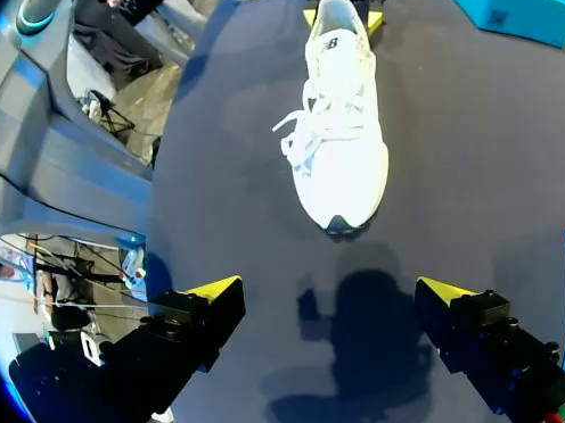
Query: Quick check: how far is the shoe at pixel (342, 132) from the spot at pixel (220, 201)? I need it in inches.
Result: ~7.6 inches
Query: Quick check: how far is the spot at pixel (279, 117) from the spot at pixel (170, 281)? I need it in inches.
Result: ~11.6 inches
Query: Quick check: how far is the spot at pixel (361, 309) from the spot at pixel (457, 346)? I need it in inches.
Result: ~7.3 inches
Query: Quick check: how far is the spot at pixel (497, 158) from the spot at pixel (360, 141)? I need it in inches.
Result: ~7.8 inches
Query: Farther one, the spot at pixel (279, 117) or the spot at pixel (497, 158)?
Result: the spot at pixel (279, 117)
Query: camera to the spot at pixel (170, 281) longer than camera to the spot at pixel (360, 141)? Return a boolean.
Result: true
